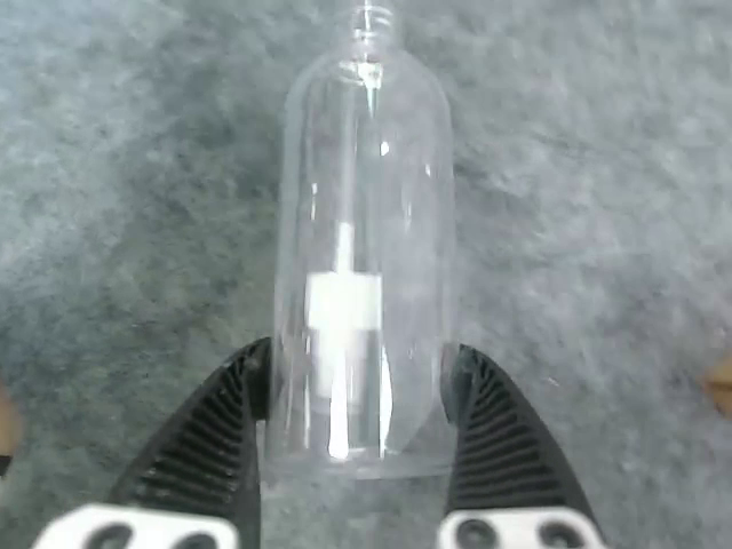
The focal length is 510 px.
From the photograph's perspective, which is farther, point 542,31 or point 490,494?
point 542,31

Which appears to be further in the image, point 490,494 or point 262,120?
point 262,120

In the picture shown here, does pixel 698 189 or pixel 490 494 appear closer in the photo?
pixel 490 494

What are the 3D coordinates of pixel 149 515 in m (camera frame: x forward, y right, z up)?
(0.075, -0.033, -0.035)

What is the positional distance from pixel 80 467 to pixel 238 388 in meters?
0.09

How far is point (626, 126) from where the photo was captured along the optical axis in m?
0.18

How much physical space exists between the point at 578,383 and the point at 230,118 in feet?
0.47

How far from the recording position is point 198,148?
170 millimetres

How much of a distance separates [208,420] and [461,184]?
0.11m

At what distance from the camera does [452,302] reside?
6.63 inches

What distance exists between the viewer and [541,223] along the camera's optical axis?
0.570 ft

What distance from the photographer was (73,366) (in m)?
0.16

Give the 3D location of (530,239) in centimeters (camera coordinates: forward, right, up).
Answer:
(17.3, 5.1, 1.2)

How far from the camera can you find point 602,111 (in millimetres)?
181

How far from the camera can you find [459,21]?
18.2cm

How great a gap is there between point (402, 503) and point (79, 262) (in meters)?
0.13

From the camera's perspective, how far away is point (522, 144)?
17.7 centimetres

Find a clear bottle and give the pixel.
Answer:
(364, 240)
